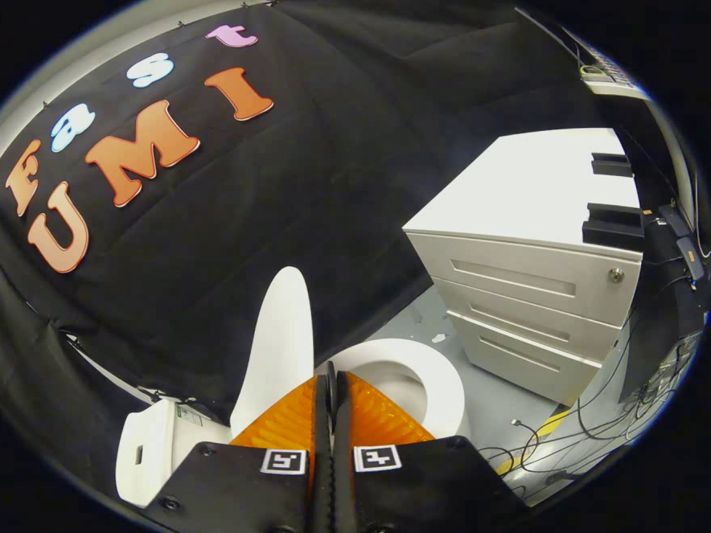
[request] What depth would a depth sensor at the camera report for the seat at (432, 375)?
[reply] 0.419 meters
[request] What depth would a depth sensor at the camera report for the grey floor at (408, 322)?
[reply] 1.380 meters
[request] What depth would a depth sensor at the camera report for the point at (388, 302)?
[reply] 1.425 meters
[request] What depth would a depth sensor at the camera report for the point at (310, 129)?
[reply] 0.905 meters
[request] What depth would a depth sensor at the camera report for the point at (286, 120)?
[reply] 0.857 meters
[request] What depth would a depth sensor at the camera report for the point at (380, 325)?
[reply] 1.471 meters
[request] How far is the point at (251, 180) from me, looking through this camera?
[reply] 0.874 meters
